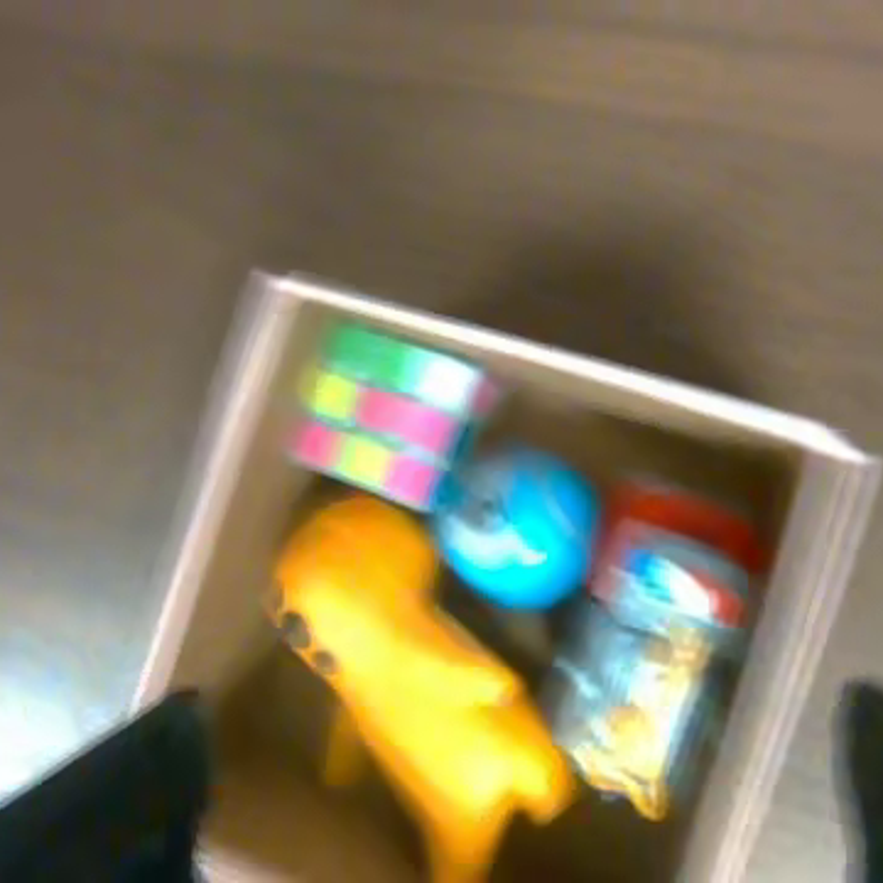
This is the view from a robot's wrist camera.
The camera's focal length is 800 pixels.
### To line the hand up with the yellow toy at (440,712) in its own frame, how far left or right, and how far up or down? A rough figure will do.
Move the gripper 1 inch left and 5 inches down.

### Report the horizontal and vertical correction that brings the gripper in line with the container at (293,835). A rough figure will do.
You'd go 3 inches left and 7 inches down.

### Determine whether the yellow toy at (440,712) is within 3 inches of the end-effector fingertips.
Nope.

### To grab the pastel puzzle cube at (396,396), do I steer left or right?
Confirmed: left.

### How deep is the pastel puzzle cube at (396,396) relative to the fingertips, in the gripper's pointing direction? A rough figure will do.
8 inches or so.

